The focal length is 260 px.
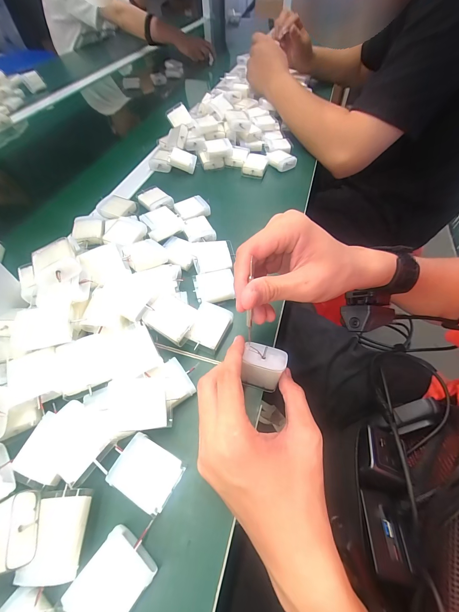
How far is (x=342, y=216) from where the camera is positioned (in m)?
0.694

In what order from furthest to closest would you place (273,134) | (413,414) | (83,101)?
1. (83,101)
2. (273,134)
3. (413,414)

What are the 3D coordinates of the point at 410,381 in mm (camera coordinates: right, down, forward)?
(261, 108, 371)

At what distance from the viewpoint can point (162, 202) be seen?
419 mm

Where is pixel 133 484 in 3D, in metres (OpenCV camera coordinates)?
(-0.076, 0.141, 0.204)

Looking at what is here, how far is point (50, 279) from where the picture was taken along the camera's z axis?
254 mm

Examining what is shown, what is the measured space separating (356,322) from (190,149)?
0.459 m

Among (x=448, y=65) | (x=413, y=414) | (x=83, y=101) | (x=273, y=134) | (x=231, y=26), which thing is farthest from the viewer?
(x=231, y=26)

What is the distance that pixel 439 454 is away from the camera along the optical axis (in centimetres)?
30.1

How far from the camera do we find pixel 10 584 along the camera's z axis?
0.170 meters

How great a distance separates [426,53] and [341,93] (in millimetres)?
504

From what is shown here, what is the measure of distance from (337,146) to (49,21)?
5.138 ft

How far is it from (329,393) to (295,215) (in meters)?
0.304

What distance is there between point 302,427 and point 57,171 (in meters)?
2.159

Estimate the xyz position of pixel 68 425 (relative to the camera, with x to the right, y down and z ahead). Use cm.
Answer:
(-14.3, 10.6, 22.8)

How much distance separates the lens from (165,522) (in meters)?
0.202

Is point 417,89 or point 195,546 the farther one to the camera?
point 417,89

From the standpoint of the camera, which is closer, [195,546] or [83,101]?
[195,546]

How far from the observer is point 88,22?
1124 millimetres

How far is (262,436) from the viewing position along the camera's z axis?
0.184 meters

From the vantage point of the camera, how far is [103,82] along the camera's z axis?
4.247ft

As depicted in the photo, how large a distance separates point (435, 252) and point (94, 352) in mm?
1765

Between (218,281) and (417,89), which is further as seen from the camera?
(417,89)
